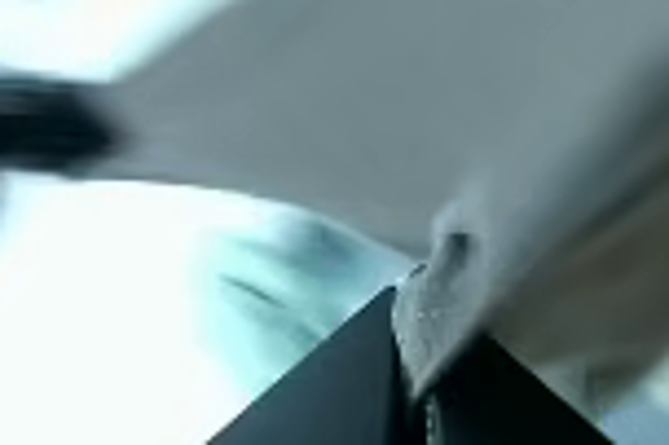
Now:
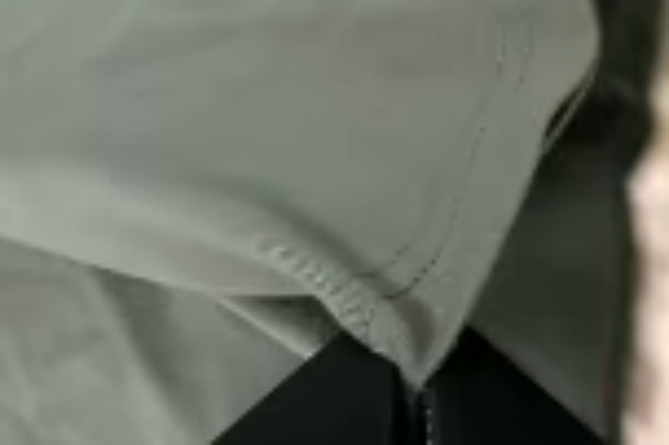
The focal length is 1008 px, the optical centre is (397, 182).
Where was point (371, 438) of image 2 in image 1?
on the gripper
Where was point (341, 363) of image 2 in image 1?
on the gripper
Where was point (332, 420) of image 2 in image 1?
on the gripper
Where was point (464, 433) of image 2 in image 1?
on the gripper
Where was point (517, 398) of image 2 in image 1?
on the gripper
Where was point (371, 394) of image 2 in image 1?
on the gripper
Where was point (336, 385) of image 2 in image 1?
on the gripper
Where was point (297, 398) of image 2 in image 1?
on the gripper
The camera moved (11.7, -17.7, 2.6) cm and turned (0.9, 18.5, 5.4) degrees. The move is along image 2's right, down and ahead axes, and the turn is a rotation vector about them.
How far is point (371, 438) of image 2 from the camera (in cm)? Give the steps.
Match in image 1: it moves with the camera, so can't triangulate
Estimated depth ≈ 13.5 cm
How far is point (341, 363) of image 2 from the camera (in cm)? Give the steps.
Match in image 1: it moves with the camera, so can't triangulate
Estimated depth ≈ 15.8 cm
